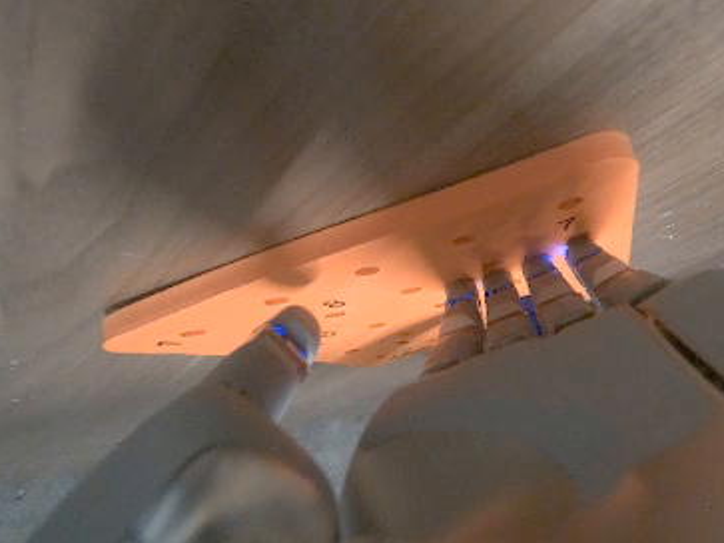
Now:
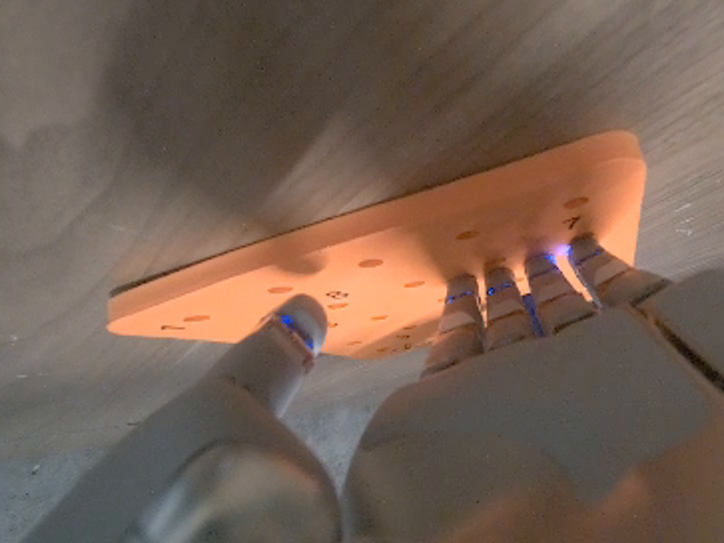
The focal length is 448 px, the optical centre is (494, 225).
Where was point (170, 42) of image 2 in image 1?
[188, 87]
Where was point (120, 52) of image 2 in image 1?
[141, 97]
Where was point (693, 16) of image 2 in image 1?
[665, 49]
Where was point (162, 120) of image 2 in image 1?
[176, 155]
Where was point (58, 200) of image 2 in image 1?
[72, 231]
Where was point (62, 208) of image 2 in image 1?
[75, 238]
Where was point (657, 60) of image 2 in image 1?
[635, 87]
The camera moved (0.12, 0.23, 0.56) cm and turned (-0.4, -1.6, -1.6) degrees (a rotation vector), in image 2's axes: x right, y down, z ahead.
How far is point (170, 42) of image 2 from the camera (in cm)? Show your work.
In image 1: (188, 87)
Lens distortion: small, but non-square pixels can throw off triangulation
Depth by eye ≈ 5.6 cm
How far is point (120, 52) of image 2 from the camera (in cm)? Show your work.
In image 1: (141, 97)
Lens distortion: small, but non-square pixels can throw off triangulation
Depth by eye ≈ 5.6 cm
